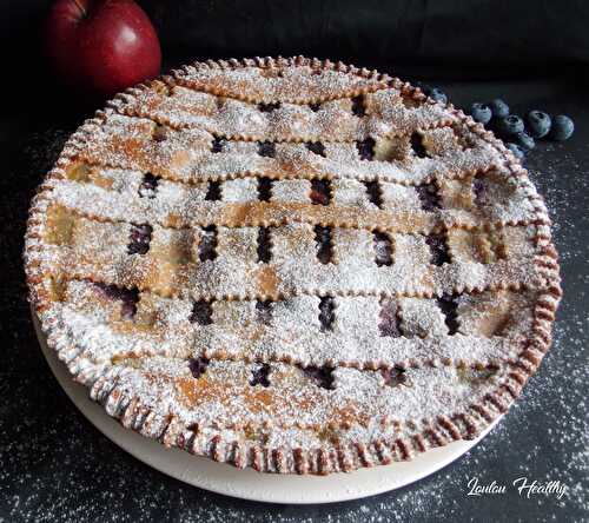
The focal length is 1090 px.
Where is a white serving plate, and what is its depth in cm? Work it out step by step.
Location: (249, 476)
Edge pixels: (58, 381), (461, 455)
Apparent size = sqrt((461 - 58)^2 + (455 - 381)^2) = 410 px
True size ≈ 20.0 cm
Distance from the camera = focal length * true size / apparent size = 1090 * 20.0 / 410 = 53.2 cm
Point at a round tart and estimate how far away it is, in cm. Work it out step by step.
Location: (293, 265)
Edge pixels: (30, 232), (557, 298)
Apparent size = sqrt((557 - 30)^2 + (298 - 232)^2) = 531 px
True size ≈ 28.1 cm
Distance from the camera = focal length * true size / apparent size = 1090 * 28.1 / 531 = 57.7 cm
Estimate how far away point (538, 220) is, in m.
0.60
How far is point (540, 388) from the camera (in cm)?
61.3
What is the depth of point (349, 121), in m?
0.66
